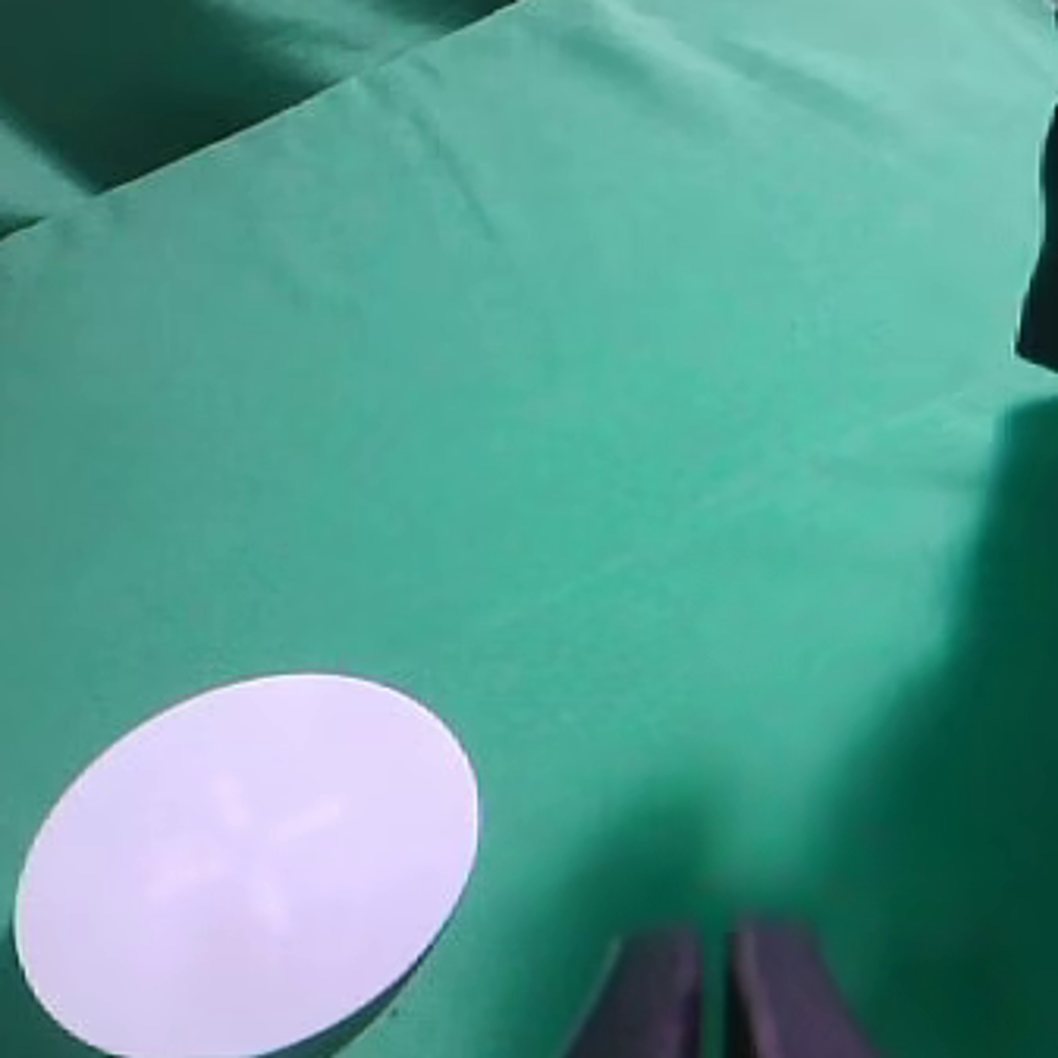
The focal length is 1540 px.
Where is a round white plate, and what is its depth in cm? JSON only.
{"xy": [246, 864], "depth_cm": 39.5}
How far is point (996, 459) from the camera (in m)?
0.431
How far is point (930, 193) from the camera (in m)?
0.524
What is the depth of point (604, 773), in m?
0.394
